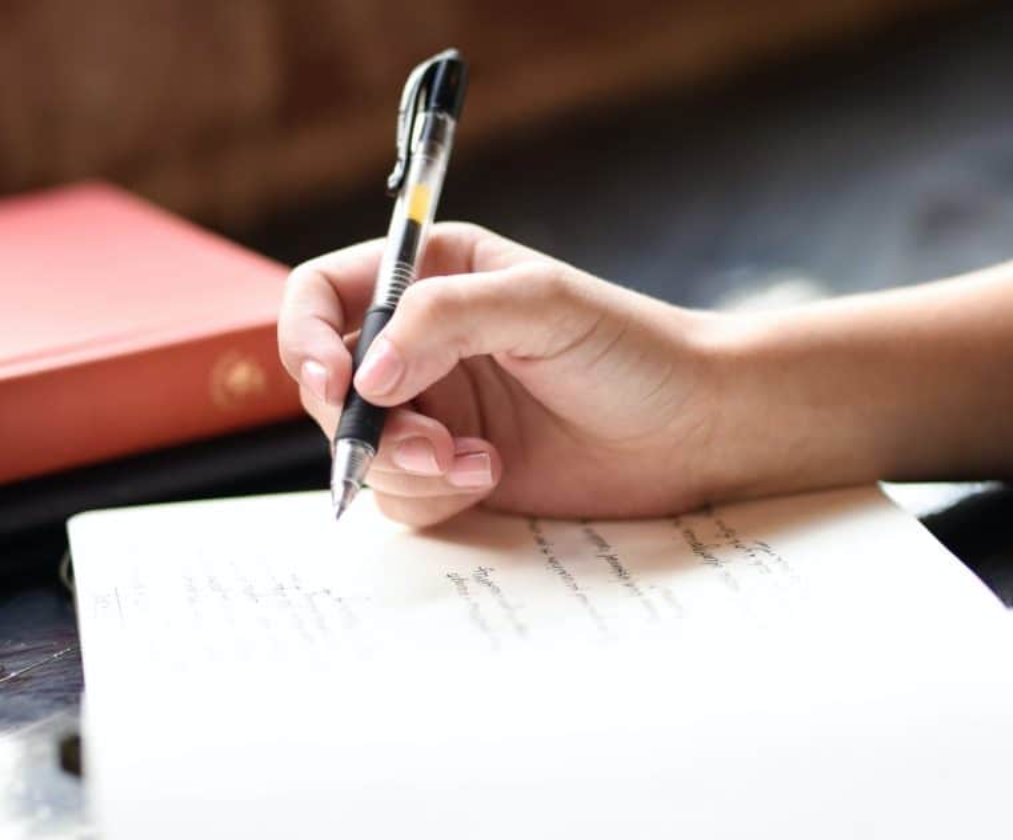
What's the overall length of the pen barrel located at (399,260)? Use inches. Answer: 3.8 inches.
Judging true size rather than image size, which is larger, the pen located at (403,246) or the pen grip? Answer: The pen.
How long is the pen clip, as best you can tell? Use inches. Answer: 1.8 inches.
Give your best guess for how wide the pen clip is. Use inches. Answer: 0.2 inches.
